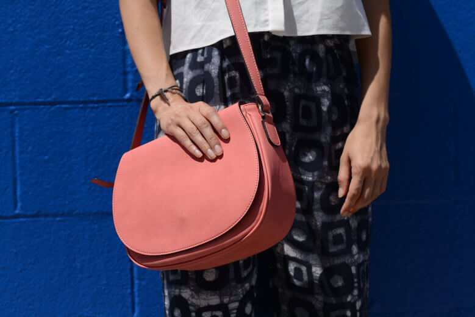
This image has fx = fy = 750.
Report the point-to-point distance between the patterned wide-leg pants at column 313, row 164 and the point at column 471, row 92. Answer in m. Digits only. 0.64
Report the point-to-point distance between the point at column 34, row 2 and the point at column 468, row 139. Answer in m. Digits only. 1.02
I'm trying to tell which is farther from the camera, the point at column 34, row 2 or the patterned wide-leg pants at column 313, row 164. point at column 34, row 2
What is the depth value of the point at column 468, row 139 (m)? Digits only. 1.73
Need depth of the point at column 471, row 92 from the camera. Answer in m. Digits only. 1.72
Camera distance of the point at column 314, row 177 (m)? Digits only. 1.26
